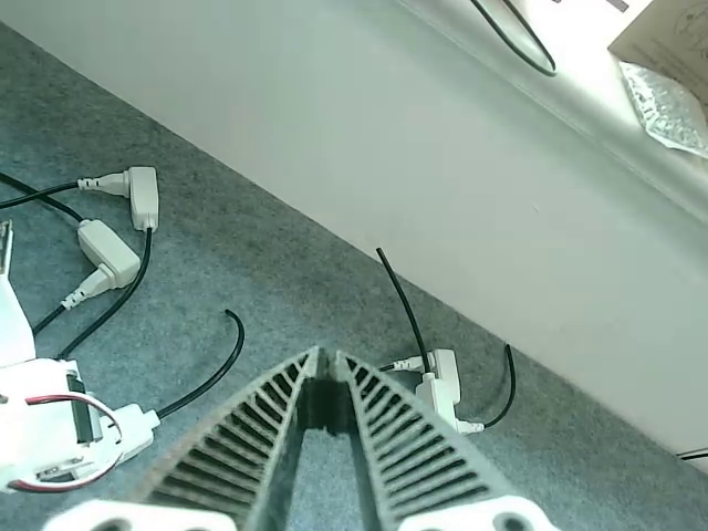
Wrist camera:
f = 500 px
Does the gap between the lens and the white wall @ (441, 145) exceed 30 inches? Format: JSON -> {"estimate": false}
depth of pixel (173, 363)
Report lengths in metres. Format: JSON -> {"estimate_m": 0.381}
